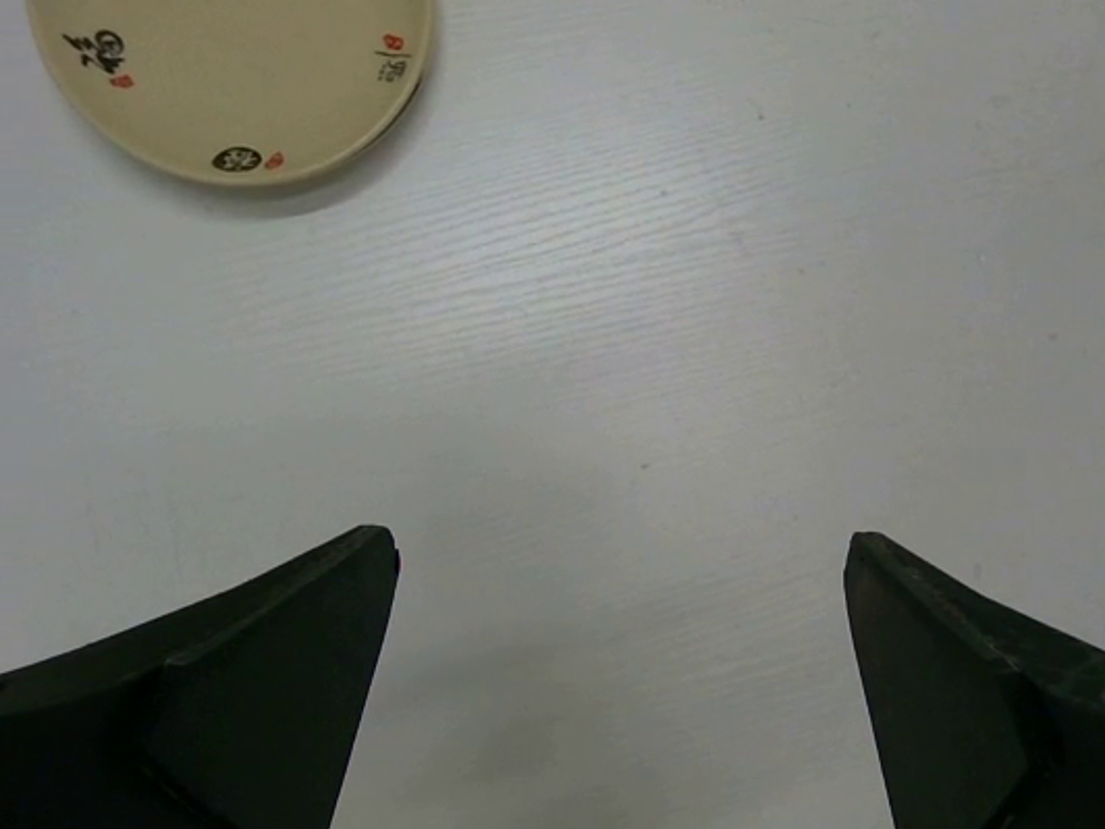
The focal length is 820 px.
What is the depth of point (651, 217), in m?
0.37
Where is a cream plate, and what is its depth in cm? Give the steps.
Pixel: (233, 65)
Edges: (48, 67), (424, 67)
Size in pixels = 424 − 48 = 376 px
Actual size ≈ 14.3 cm
Distance = focal length × actual size ÷ size in pixels = 820 × 14.3 ÷ 376 = 31.2 cm
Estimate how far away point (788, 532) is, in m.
0.38
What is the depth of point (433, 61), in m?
0.35
